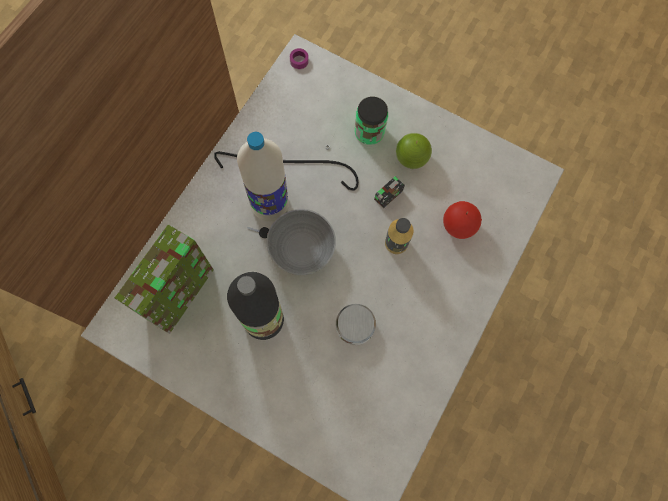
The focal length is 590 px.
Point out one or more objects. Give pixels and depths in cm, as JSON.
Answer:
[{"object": "box", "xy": [389, 192], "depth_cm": 134.8}, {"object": "can", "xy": [356, 324], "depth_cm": 125.6}, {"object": "bottle", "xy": [398, 235], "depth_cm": 124.9}]

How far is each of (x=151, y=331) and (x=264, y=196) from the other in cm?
38.5

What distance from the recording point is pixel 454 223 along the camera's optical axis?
1295 millimetres

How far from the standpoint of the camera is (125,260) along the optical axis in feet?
6.315

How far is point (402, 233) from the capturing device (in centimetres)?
124.0

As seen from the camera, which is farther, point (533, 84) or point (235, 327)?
point (533, 84)

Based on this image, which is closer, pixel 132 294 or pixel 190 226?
pixel 132 294

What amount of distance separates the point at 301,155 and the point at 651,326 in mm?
1340

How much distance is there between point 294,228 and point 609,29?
1717mm

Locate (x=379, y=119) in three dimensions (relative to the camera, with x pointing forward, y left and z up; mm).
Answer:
(1325, -102, 292)

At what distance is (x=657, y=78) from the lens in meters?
2.245

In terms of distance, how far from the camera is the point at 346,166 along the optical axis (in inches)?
55.03

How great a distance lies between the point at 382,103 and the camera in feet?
4.387

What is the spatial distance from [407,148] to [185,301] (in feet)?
1.958

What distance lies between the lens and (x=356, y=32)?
7.483 ft

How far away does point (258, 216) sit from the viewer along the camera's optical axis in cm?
135.2

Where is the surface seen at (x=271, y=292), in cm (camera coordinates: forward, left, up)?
(105.9, 11.1, -7.5)

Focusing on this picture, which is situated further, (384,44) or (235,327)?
(384,44)
